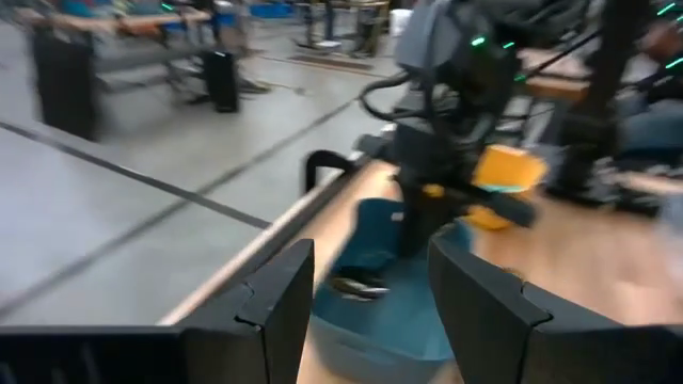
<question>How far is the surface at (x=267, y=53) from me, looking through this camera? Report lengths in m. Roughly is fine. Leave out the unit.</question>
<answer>5.6</answer>
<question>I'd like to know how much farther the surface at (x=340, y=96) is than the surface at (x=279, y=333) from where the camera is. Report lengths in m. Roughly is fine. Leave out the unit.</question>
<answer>4.0</answer>
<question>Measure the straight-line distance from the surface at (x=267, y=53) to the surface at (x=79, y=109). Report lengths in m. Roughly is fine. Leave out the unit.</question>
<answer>3.4</answer>
